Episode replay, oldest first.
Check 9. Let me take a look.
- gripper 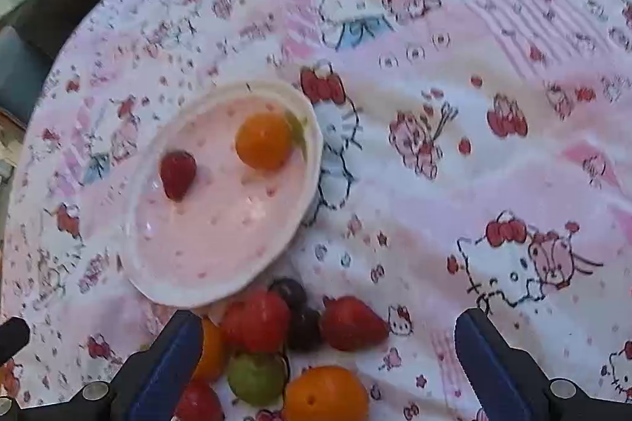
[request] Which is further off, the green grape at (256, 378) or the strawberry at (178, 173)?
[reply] The strawberry
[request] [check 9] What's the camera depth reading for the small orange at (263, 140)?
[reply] 26.4 centimetres
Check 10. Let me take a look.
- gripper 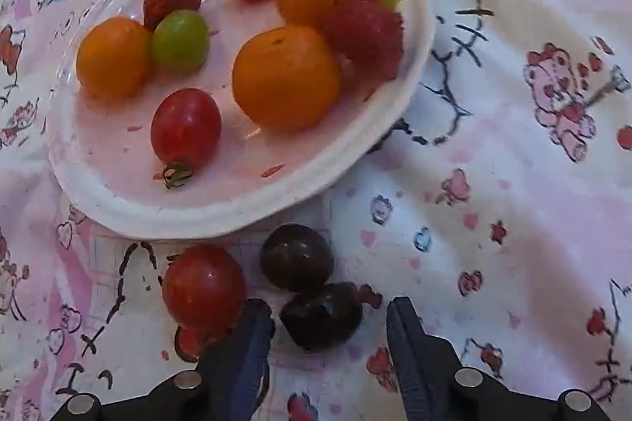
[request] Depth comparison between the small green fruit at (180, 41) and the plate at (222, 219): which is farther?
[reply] The small green fruit
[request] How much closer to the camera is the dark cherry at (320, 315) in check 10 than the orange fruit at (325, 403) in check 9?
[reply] 4.8 centimetres
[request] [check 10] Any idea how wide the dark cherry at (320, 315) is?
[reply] 2.6 centimetres
